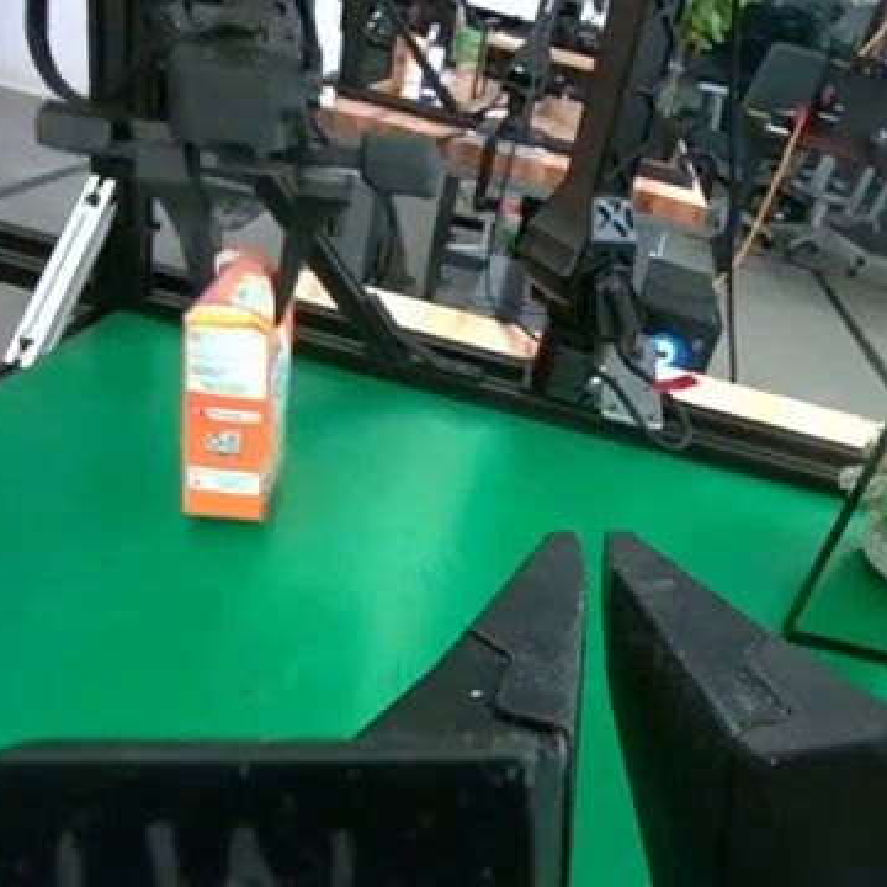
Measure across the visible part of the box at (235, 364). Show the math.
True span ≈ 14.1 cm
Edge pixels: (224, 515), (243, 257)
Apparent span = √((243 - 224)² + (515 - 257)²) = 259 px
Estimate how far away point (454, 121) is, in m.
1.59
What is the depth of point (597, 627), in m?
0.46
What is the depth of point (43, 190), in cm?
292.7
